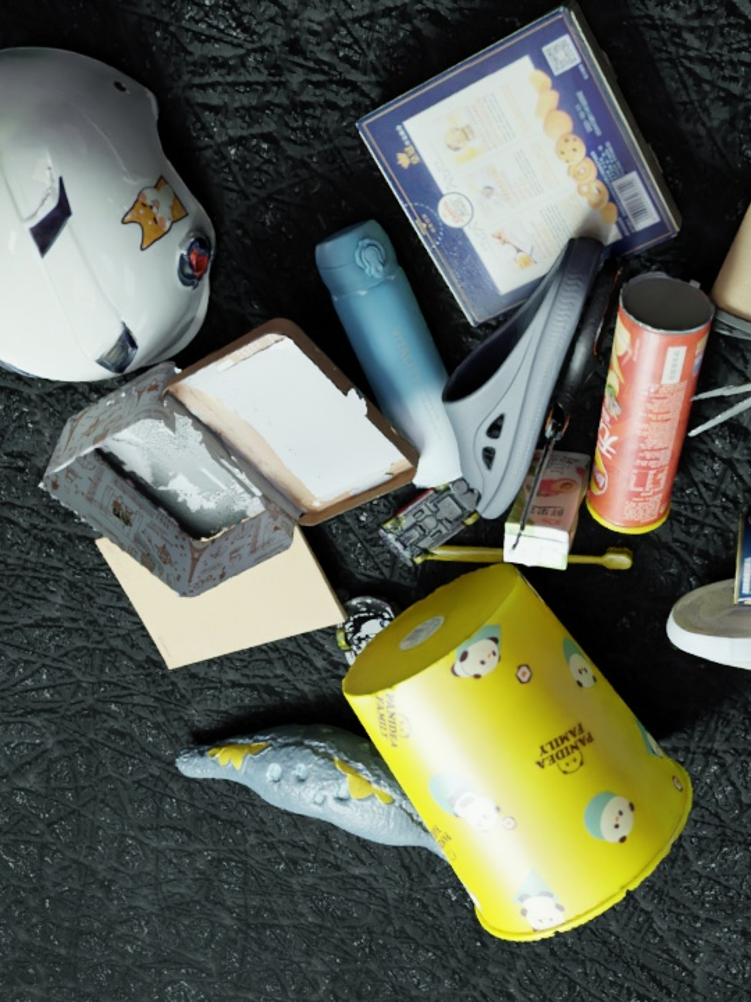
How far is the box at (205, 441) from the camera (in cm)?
104.3
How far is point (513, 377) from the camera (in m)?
0.939
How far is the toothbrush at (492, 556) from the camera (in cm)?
114.0
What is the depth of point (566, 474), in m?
0.940
